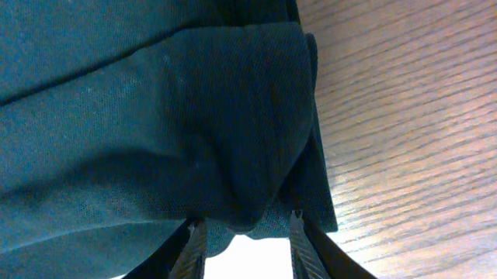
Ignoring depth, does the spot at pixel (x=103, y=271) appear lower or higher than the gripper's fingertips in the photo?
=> lower
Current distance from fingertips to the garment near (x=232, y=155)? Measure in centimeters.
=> 2.9
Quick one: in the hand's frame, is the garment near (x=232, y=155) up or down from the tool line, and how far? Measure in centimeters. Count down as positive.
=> -2.4
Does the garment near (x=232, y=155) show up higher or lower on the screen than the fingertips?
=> higher
